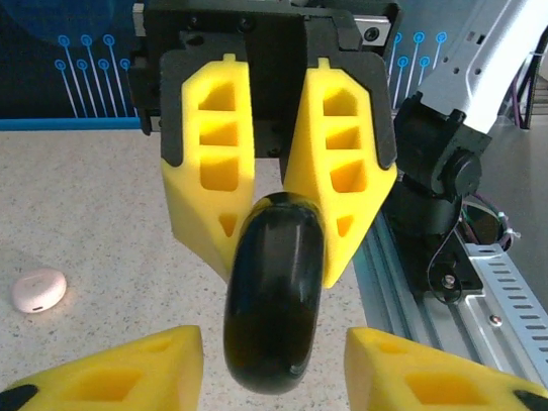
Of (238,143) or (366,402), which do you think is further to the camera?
(238,143)

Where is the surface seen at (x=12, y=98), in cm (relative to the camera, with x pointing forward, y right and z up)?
(68.3, -46.4, 19.0)

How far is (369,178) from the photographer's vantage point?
0.367 ft

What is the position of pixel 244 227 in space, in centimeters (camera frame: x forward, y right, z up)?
(9.0, -0.7, -0.5)

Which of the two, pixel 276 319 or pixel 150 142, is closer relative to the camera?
pixel 276 319

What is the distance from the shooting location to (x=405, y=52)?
0.637m

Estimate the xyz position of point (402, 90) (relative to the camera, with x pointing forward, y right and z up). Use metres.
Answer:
(0.677, 0.221, 0.198)

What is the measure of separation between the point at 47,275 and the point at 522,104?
66.7 cm

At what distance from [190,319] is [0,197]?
1.116ft

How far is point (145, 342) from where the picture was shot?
79mm

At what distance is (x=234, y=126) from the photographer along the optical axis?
0.365 feet

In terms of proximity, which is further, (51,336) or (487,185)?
(487,185)

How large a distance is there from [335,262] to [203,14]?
87 mm

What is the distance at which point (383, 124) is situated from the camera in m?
0.117

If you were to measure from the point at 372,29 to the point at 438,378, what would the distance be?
0.126 meters

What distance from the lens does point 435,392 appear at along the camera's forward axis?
0.067 metres

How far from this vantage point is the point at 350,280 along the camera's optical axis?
0.401 metres

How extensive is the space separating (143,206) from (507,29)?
1.383ft

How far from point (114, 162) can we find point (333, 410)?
0.451 meters

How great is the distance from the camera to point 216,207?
4.06 inches

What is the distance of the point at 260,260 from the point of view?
80 millimetres

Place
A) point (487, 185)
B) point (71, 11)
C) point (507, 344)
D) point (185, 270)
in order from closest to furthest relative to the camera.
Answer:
point (507, 344), point (185, 270), point (487, 185), point (71, 11)

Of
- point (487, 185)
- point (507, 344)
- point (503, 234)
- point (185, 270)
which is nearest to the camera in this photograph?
point (507, 344)
